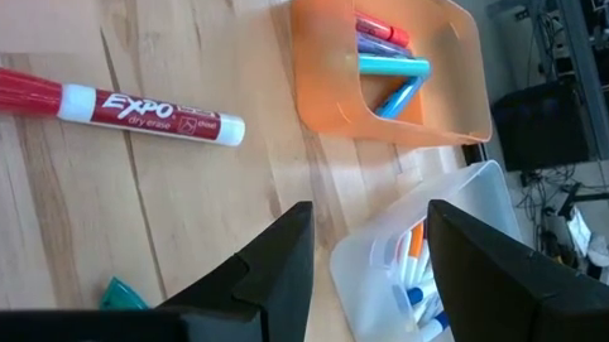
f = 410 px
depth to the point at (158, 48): 24 centimetres.
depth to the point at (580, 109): 212 centimetres.
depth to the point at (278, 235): 9 centimetres.
